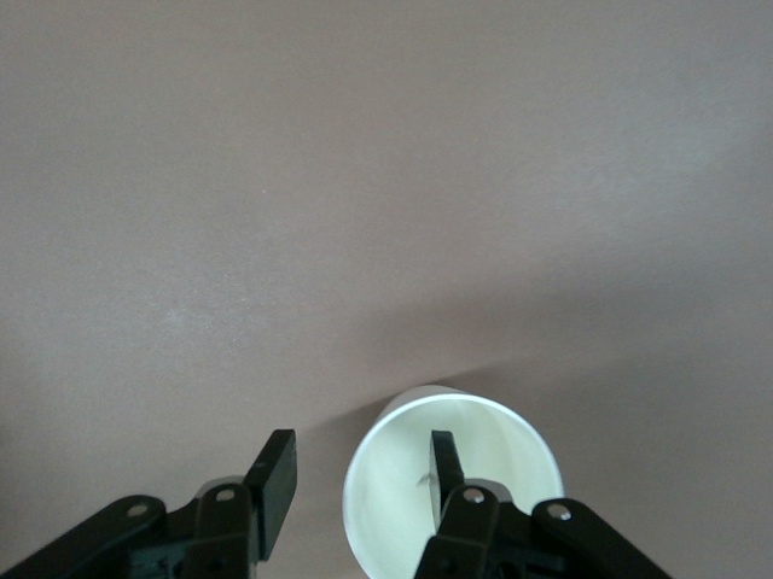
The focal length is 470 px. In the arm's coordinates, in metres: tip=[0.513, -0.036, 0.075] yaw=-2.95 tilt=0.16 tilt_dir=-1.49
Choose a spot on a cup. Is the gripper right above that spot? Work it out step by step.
Cup: pixel (399, 484)
Going straight down, the gripper lands at: (360, 471)
Offset right in the image ~ 0.015 m
Offset up in the image ~ -0.029 m
Image right, in the arm's axes = (cos(yaw), sin(yaw)) = (cos(-2.95), sin(-2.95)) = (-0.982, -0.190)
Image up, in the arm's axes = (-sin(yaw), cos(yaw)) = (0.190, -0.982)
Move = offset right * image right + offset up * image up = 0.015 * (-0.982, -0.190) + (-0.029) * (0.190, -0.982) = (-0.020, 0.026) m
Goal = tip + move = (0.513, -0.036) + (-0.020, 0.026) = (0.493, -0.010) m
Distance to move = sqrt((-0.020)**2 + 0.026**2) = 0.033 m
Lined up (within 0.02 m)? 0.033 >= 0.02, so no
